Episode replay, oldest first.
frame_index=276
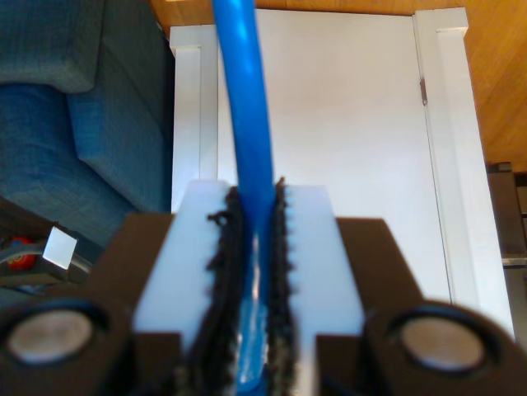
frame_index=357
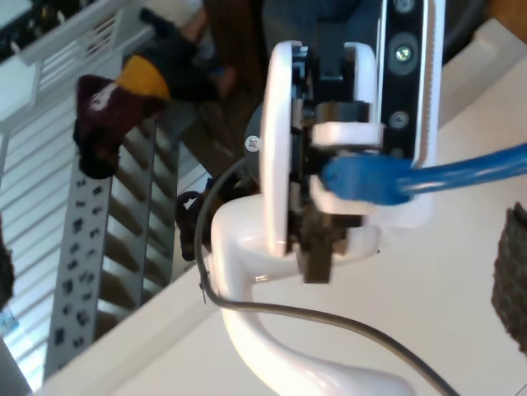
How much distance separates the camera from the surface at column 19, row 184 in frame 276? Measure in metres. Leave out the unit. 1.19
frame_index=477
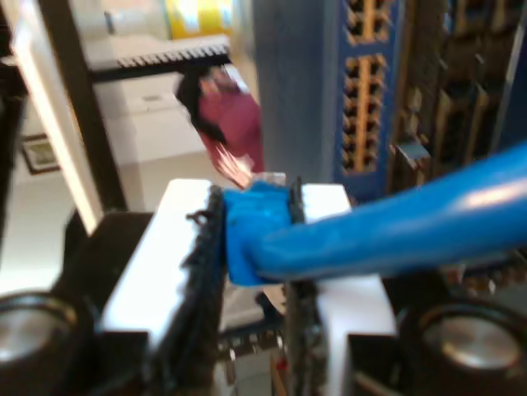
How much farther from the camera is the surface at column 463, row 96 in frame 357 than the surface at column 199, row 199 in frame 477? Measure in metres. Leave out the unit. 1.95
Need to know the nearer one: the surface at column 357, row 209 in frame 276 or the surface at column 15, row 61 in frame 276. surface at column 15, row 61 in frame 276
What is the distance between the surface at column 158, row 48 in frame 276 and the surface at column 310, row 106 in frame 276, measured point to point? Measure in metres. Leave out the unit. 0.65
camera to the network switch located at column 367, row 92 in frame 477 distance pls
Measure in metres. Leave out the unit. 0.34
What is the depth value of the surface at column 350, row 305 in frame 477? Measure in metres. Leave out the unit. 0.07
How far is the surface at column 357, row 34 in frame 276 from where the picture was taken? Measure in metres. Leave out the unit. 2.10
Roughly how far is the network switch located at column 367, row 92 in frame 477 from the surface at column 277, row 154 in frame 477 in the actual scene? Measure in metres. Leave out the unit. 0.17
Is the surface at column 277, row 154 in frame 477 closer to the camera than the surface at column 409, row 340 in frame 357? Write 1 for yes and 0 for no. 1
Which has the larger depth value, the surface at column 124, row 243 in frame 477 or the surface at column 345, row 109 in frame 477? surface at column 345, row 109 in frame 477
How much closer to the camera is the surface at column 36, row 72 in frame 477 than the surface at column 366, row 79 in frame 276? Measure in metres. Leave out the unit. 1.80
